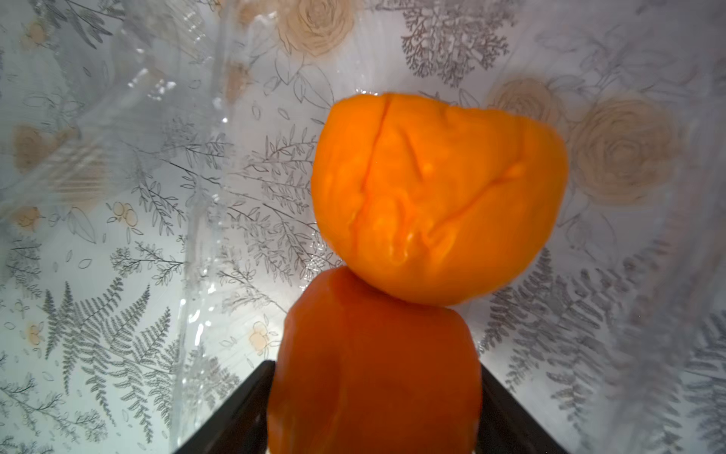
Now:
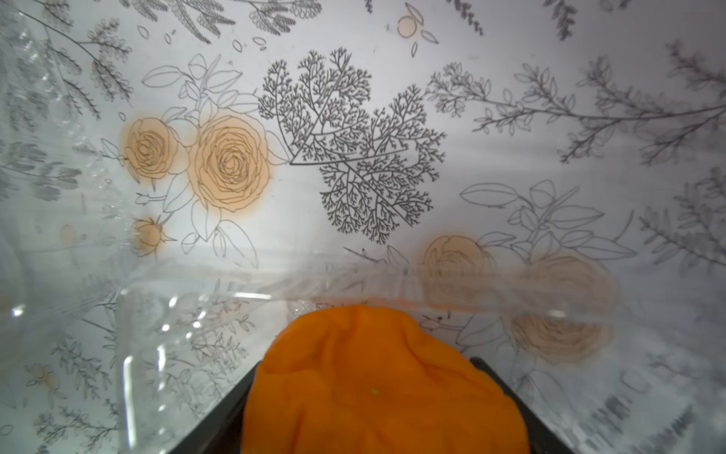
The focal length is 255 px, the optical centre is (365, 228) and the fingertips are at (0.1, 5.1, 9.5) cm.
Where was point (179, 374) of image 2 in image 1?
[249, 212]
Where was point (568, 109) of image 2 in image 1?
out of view
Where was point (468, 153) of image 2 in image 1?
out of view
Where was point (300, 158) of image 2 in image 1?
[385, 3]
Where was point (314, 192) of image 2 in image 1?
[395, 36]
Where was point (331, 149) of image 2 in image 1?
out of view
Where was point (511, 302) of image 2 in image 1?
[573, 141]
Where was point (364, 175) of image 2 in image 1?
[445, 19]
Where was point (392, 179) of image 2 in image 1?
[472, 23]
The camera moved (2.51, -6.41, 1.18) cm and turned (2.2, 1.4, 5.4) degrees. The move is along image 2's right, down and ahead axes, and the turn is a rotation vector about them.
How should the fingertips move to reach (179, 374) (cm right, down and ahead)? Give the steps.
In image 1: (249, 212)
Lens distortion: small, but non-square pixels can throw off triangulation
Depth by eye ≈ 12.5 cm
Right of the camera ≈ -9.2 cm
Down from the camera ≈ 6.7 cm
Offset = (right, down, depth) − fingertips = (-9.2, 6.7, 12.5) − (0.1, 5.1, 9.5) = (-9.3, 1.6, 3.0) cm
Between the fingers? no
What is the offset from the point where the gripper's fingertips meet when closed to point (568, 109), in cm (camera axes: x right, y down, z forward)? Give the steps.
In image 1: out of view, so can't triangulate
Depth by eye ≈ 9.2 cm
Right of the camera ≈ 7.3 cm
Down from the camera ≈ -4.0 cm
Offset = (right, down, depth) − fingertips = (7.3, -4.0, 9.2) − (0.1, 5.1, 9.5) = (7.2, -9.1, -0.3) cm
Between the fingers? no
